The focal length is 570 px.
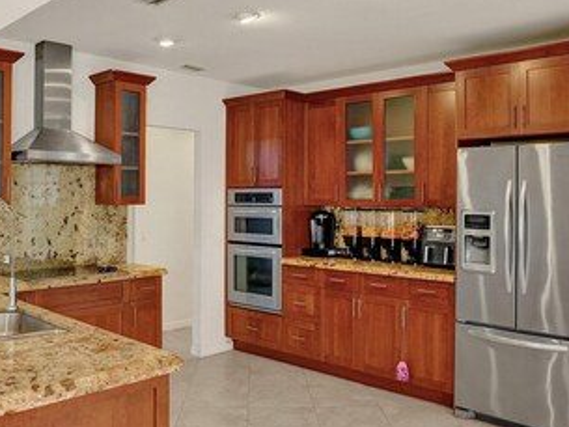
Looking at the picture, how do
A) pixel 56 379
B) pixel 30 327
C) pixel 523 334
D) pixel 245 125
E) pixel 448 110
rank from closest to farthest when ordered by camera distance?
pixel 56 379 < pixel 30 327 < pixel 523 334 < pixel 448 110 < pixel 245 125

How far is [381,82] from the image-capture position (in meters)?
4.72

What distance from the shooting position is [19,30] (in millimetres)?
3911

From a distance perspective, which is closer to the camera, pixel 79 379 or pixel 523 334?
pixel 79 379

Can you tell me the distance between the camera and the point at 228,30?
12.6 feet

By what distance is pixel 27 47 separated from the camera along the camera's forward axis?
4.21 meters

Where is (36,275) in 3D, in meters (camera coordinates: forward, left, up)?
(4.12, 1.81, -0.45)

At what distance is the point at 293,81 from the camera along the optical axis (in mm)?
5538

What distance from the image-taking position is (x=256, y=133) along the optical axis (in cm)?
531

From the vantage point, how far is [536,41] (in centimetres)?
407

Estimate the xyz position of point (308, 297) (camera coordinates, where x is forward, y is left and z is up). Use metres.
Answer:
(4.93, -0.21, -0.72)

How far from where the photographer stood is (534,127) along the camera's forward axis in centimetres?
368

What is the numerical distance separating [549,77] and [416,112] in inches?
43.5

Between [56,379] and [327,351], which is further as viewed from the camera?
[327,351]

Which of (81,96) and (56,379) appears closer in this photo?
(56,379)

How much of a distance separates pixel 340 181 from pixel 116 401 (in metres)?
3.48

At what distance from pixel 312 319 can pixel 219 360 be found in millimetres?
1013

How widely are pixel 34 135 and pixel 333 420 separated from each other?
2870 mm

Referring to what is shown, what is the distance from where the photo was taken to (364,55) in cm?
455

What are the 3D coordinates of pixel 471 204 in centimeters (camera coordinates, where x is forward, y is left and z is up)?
(389, -127, 7)

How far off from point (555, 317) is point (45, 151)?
3.47 metres

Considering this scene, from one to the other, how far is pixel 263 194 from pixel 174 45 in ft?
5.30

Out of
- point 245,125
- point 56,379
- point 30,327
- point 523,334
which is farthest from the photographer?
point 245,125
